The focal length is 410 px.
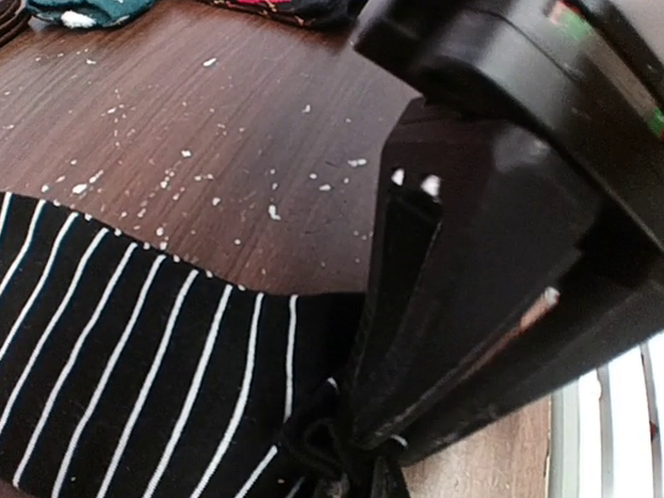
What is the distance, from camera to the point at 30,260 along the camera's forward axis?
0.109 metres

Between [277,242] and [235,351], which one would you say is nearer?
[235,351]

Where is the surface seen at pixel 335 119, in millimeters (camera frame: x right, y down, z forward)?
(1, -60, 186)

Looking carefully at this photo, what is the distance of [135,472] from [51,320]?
0.051 m

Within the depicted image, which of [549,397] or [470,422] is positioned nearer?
[470,422]

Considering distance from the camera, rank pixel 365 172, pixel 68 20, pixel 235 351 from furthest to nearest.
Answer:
pixel 68 20 → pixel 365 172 → pixel 235 351

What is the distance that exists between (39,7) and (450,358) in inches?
11.59

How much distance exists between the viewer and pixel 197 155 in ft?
0.510

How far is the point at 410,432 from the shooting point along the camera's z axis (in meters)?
0.086

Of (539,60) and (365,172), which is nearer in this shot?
(539,60)

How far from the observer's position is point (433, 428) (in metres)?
0.083

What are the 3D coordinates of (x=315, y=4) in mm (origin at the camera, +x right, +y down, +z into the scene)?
(-13, -160, 238)

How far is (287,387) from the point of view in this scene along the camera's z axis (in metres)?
0.104

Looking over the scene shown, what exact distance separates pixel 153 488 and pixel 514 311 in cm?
9.1

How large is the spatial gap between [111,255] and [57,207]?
0.030 meters

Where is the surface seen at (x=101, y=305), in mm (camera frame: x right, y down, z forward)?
(-67, 16, 107)

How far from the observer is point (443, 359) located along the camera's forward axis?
0.070 metres

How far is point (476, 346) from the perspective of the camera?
0.068m

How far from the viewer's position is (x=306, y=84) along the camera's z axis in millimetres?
200

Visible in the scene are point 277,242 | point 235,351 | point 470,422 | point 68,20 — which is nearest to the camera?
point 470,422

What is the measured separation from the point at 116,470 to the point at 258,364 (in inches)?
1.89

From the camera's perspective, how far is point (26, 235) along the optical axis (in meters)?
0.112

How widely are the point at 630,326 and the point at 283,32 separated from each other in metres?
0.244
